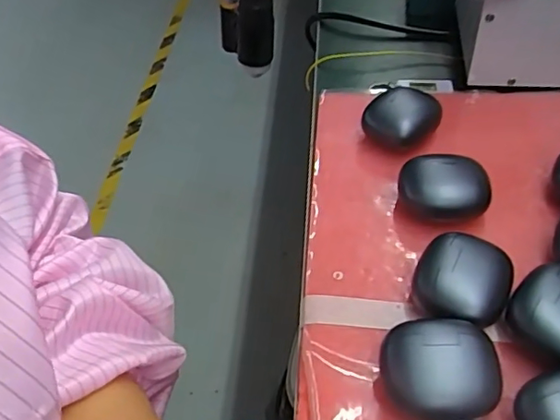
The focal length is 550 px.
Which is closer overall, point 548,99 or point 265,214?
point 548,99

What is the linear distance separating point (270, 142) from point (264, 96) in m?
0.189

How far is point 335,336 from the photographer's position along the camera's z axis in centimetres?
31.1

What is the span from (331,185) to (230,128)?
6.416ft

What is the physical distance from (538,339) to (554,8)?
0.843 feet

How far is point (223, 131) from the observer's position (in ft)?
7.577

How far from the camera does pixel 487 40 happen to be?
17.02 inches

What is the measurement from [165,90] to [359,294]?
7.151 feet

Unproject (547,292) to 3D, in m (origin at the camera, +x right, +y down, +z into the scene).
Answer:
(0.140, 0.043, 0.287)

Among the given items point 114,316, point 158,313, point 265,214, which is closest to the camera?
point 114,316

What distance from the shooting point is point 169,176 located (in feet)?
7.704

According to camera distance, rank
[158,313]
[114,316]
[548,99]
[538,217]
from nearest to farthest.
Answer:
[114,316], [158,313], [538,217], [548,99]

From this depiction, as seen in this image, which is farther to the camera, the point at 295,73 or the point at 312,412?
the point at 295,73

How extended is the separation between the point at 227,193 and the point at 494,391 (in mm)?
2079

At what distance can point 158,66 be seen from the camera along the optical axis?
201.8 cm

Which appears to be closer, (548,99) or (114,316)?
(114,316)

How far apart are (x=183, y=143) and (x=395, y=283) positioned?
6.913 feet

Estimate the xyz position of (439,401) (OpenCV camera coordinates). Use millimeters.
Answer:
(76, 91, 260)

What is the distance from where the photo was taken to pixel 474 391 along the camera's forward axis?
260mm

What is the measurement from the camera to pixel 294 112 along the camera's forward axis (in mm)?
2127

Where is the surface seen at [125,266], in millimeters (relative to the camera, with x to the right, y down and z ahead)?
(-77, 28, 276)

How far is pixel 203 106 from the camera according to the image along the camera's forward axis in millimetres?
2354

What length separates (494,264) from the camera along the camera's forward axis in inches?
12.03
